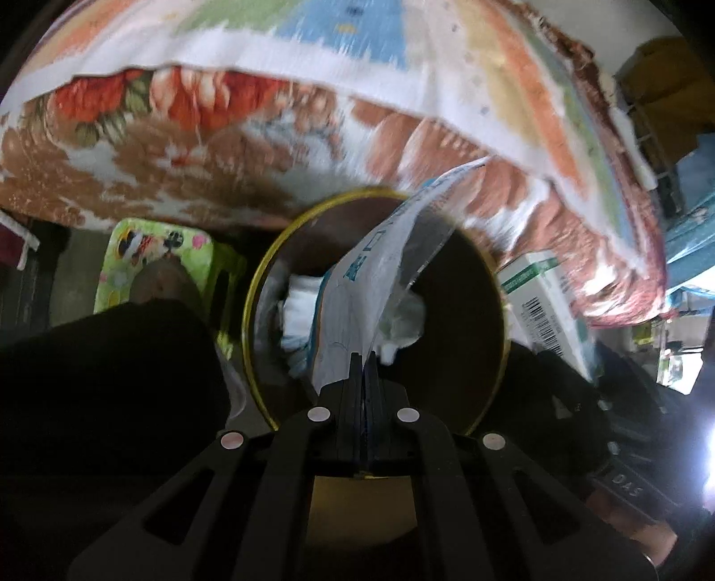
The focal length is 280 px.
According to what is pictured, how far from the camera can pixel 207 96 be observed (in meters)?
0.13

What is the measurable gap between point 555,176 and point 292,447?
33.8 centimetres

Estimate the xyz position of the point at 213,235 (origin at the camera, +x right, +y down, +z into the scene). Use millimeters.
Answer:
(-264, -107, 431)

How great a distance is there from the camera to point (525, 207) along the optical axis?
0.24m

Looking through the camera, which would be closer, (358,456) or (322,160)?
(358,456)

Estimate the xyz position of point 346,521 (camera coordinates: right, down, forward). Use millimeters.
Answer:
(-14, 208, 190)

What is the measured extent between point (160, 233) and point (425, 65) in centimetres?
44.0

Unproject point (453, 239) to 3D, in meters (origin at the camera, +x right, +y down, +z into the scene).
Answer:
(0.088, -0.054, 0.252)

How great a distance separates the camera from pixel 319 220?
201mm

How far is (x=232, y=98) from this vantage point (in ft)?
0.46

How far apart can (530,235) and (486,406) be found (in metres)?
0.20

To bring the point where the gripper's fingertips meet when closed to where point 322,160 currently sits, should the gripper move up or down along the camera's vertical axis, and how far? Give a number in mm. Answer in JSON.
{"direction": "up", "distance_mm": 141}

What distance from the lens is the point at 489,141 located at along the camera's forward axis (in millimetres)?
198

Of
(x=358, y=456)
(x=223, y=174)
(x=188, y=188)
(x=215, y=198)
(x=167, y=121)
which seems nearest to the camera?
(x=358, y=456)

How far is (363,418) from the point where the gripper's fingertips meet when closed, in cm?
4.9

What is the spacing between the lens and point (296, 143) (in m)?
0.18

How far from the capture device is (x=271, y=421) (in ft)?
0.54

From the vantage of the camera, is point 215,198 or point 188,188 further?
point 215,198

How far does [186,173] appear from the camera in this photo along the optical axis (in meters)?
0.21

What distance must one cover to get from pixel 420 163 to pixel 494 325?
0.565ft

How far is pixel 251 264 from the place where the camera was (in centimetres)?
58.1

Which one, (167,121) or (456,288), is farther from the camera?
(456,288)

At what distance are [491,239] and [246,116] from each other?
268 millimetres

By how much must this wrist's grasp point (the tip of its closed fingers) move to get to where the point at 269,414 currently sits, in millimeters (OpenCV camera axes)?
(-62, 45, 35)

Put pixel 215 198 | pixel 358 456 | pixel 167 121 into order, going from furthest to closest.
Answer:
pixel 215 198
pixel 167 121
pixel 358 456

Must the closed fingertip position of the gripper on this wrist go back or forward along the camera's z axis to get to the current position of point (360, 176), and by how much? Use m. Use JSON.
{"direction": "forward", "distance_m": 0.079}

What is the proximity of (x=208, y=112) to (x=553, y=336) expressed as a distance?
266 mm
